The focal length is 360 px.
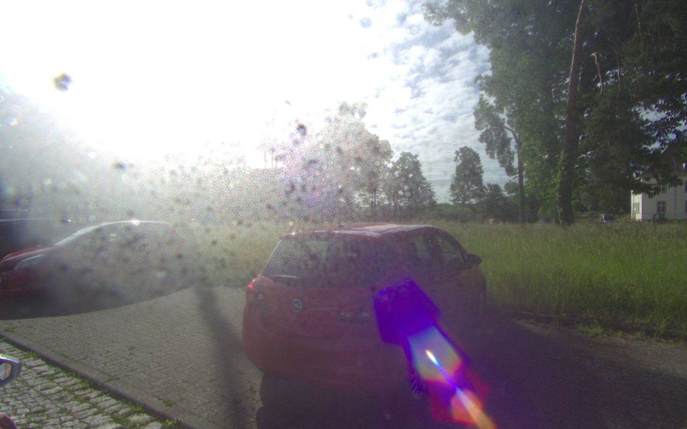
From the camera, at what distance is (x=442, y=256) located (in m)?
3.77

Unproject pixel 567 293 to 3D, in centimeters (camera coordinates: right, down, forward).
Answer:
(340, 115, 550)

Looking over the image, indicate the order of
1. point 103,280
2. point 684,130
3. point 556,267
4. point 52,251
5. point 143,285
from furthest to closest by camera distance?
point 684,130
point 143,285
point 103,280
point 52,251
point 556,267

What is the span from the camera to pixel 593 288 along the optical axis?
5551mm

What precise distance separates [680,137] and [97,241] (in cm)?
2899

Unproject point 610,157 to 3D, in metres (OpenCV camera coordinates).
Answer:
(12.34, -2.55, 16.81)

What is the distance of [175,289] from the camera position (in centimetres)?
794

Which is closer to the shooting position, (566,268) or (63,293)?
(566,268)

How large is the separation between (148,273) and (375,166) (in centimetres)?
4665

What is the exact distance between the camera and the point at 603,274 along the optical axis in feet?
20.2

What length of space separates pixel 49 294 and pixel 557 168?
92.0 feet

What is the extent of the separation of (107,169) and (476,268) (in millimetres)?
83806

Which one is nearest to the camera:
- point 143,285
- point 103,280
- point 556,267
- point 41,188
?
point 556,267

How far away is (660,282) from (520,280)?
5.96 ft

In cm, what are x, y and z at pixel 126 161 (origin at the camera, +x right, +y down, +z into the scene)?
(-4634, -1085, 7730)

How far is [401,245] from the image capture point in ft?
10.1

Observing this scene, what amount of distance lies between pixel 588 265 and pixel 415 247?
4.33 m

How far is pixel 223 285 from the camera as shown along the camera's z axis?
833cm

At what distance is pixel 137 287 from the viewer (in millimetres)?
8076

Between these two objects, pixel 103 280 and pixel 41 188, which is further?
pixel 41 188

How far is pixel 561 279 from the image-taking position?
5.78 metres

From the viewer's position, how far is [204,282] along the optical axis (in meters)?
8.66

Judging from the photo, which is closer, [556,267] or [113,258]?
[556,267]
